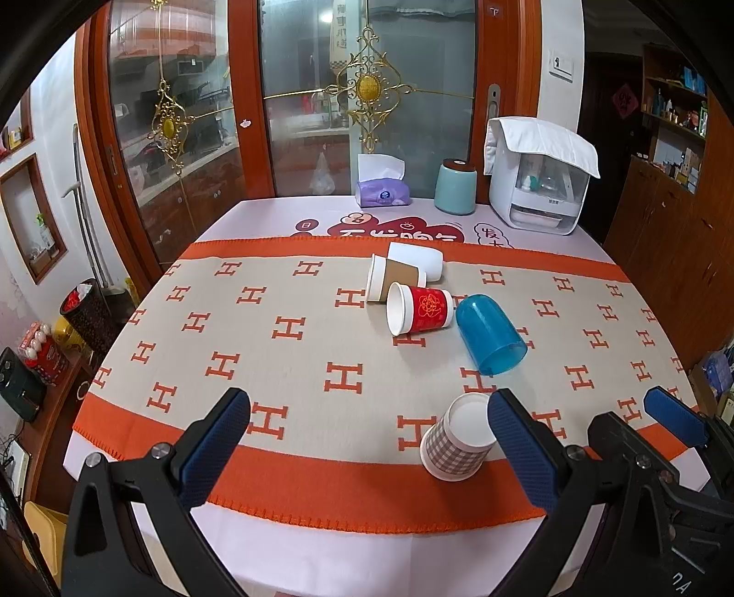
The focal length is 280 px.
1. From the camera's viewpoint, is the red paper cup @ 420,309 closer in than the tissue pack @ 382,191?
yes
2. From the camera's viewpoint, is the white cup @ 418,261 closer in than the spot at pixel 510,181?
yes
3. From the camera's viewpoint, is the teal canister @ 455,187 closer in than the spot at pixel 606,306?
no
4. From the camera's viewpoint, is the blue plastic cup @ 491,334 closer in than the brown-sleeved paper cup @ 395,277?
yes
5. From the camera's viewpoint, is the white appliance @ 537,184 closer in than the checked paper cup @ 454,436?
no
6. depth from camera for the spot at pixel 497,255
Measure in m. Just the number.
0.552
